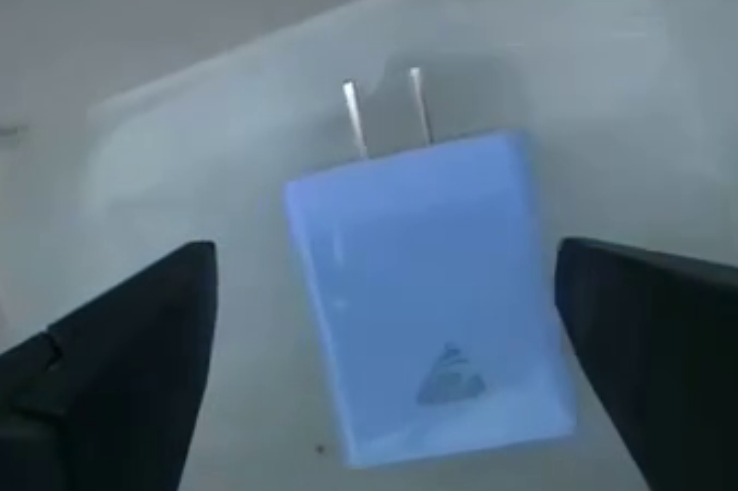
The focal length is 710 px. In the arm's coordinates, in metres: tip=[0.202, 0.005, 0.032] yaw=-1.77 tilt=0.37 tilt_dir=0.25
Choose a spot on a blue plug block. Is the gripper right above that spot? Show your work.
Blue plug block: at (411, 221)
Where the gripper would land: (405, 255)
Gap right in the picture ≈ 0.001 m
Gap up in the picture ≈ 0.006 m
Picture right, in the arm's axes = (cos(yaw), sin(yaw)) = (cos(-1.77), sin(-1.77)) = (-0.198, -0.980)
Picture up, in the arm's axes = (-sin(yaw), cos(yaw)) = (0.980, -0.198)
Move = gap right * picture right + gap up * picture up = 0.001 * (-0.198, -0.980) + 0.006 * (0.980, -0.198) = (0.006, -0.002) m
Goal = tip + move = (0.202, 0.005) + (0.006, -0.002) = (0.208, 0.003) m
Distance to move = sqrt(0.006^2 + (-0.002)^2) = 0.006 m
Lined up (within 0.02 m)? 0.006 < 0.02, so yes
